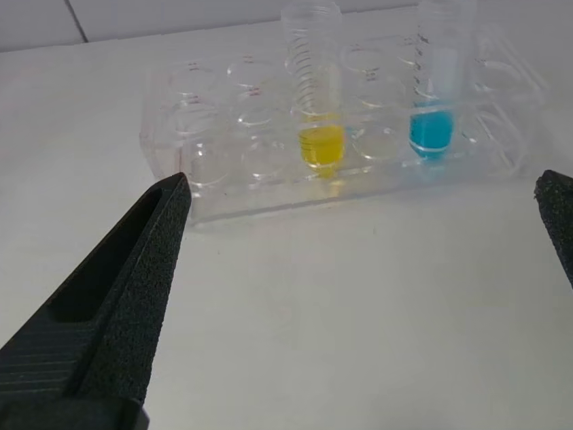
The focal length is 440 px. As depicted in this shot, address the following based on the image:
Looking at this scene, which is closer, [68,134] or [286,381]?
[286,381]

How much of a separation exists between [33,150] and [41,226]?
0.08m

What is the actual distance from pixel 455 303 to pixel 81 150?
0.985 feet

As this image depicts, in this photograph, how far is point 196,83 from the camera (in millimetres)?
406

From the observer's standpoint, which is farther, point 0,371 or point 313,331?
point 313,331

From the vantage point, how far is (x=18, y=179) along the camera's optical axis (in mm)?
345

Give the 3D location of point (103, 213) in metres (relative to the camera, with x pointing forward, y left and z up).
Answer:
(0.318, 0.126, 0.002)

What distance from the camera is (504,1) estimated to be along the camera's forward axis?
0.46 metres

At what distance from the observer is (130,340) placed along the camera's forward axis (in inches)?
3.31

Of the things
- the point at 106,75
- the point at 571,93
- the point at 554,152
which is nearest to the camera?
the point at 554,152

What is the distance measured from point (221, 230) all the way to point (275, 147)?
0.08 metres

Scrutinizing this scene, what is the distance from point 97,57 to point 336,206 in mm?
296

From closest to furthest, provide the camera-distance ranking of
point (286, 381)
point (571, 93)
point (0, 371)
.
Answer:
point (0, 371) < point (286, 381) < point (571, 93)

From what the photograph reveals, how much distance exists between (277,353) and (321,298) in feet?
0.13

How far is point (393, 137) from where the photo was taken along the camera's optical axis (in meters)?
0.34

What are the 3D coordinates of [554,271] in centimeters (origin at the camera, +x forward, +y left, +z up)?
(25.7, -16.6, -3.5)

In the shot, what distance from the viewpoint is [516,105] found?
0.36m

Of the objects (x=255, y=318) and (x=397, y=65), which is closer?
(x=255, y=318)

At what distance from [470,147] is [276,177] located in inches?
5.97

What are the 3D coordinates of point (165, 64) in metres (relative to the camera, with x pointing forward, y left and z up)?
(0.425, 0.114, 0.143)

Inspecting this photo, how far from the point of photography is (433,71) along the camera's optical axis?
24.4 centimetres

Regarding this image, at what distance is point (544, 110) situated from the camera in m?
0.35

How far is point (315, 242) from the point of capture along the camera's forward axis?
288 millimetres
